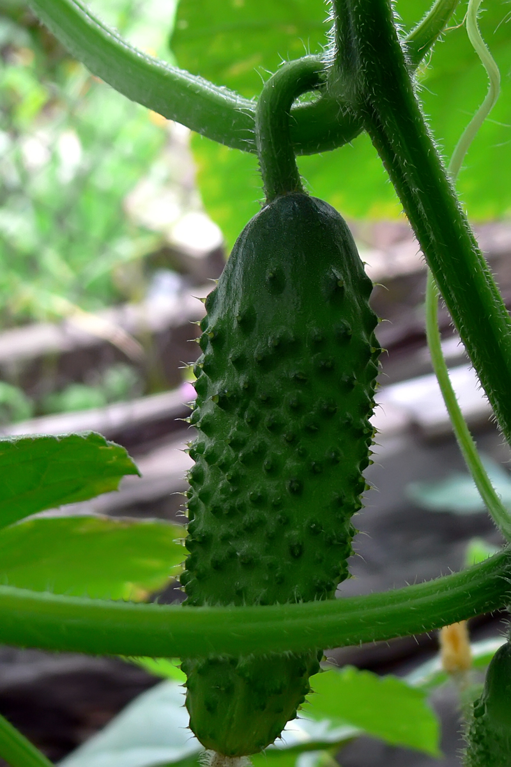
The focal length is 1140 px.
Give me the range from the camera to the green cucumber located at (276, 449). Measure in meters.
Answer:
About 0.196 m.
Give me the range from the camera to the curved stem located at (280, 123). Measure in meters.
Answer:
About 0.196 m.
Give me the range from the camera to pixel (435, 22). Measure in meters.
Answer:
About 0.198 m.
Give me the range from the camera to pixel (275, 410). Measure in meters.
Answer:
About 0.196 m.
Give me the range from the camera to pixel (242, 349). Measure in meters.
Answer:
About 0.198 m.
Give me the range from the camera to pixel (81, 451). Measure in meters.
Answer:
About 0.211 m.
